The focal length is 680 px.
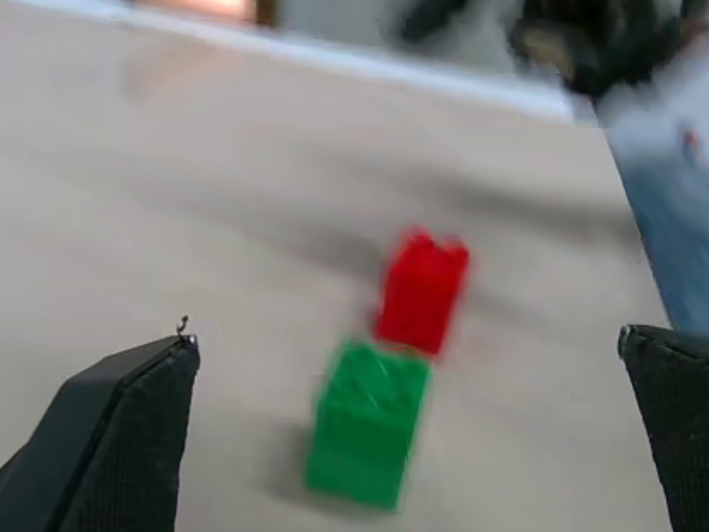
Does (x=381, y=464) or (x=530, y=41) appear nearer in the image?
(x=381, y=464)

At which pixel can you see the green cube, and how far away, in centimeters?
[369, 425], 19.6 centimeters

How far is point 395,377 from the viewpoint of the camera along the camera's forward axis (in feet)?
0.676

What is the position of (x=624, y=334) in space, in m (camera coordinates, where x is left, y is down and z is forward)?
(-0.042, 0.011, 0.104)

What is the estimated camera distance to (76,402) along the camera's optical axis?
73mm

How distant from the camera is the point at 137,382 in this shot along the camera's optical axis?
0.078 metres

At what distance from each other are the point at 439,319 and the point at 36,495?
225 millimetres

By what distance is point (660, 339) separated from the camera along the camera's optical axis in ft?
0.309

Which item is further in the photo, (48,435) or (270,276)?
(270,276)

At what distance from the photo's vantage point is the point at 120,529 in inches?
2.69

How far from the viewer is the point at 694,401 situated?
0.268ft

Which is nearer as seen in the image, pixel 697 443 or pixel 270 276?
pixel 697 443

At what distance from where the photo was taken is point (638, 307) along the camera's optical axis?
355mm

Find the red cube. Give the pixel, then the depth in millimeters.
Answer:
(422, 291), 274 millimeters

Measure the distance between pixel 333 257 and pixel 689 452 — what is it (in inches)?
10.59

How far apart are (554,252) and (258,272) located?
0.180 metres

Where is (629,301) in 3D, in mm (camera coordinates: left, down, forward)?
(-147, 19, 359)

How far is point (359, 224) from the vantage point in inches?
15.09

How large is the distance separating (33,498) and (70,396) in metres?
0.016
